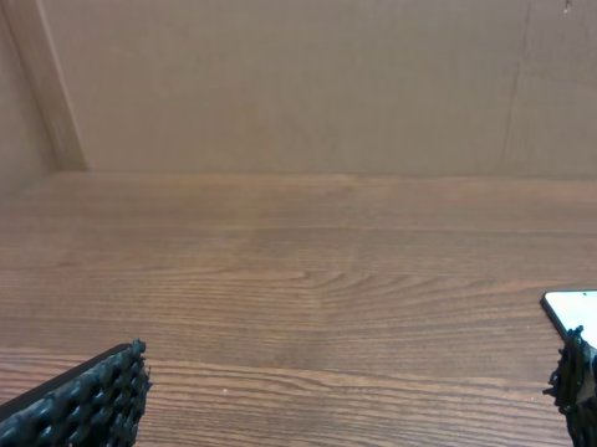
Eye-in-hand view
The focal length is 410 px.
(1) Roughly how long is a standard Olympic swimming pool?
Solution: 50 metres
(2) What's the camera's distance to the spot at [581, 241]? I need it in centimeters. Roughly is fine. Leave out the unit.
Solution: 41
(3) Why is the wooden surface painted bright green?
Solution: It isn't green; the wooden surface is brown.
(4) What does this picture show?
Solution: A mostly bare wooden surface with plain beige-brown panels behind it, dark textured gripper fingers at the lower corners, and part of a white object with a dark edge at the right.
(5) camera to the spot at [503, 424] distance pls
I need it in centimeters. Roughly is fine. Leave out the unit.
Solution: 25
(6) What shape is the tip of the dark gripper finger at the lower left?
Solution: It is blunt, with small bumps and ragged bits along its edge.
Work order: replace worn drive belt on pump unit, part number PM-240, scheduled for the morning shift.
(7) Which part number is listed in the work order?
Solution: The part number listed is PM-240.
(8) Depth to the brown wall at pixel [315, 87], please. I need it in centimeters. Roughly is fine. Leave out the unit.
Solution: 57
